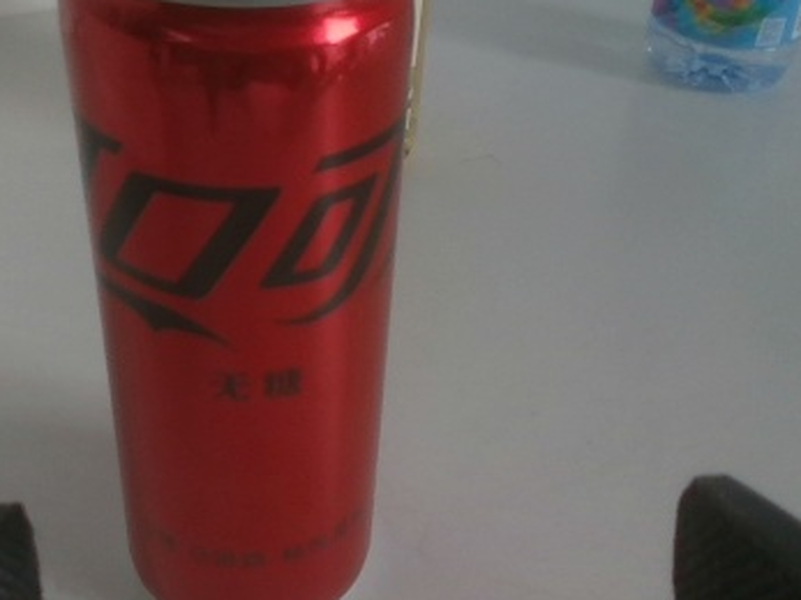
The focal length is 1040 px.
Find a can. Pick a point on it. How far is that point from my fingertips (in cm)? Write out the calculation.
Where the fingertips would meet: pixel (371, 556), depth ≈ 11.9 cm
Can: pixel (241, 255), depth ≈ 15.9 cm
Ahead = object depth - fingertip depth = 15.9 - 11.9 = 4.0 cm
Right of the fingertips ≈ -1.9 cm
Down from the fingertips ≈ -3.6 cm
Total distance = sqrt(ahead^2 + right^2 + down^2) = sqrt(4.0^2 + (-1.9)^2 + (-3.6)^2) = 5.7 cm
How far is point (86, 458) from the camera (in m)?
0.276
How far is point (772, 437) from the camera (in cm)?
29.2
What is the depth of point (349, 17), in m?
0.146
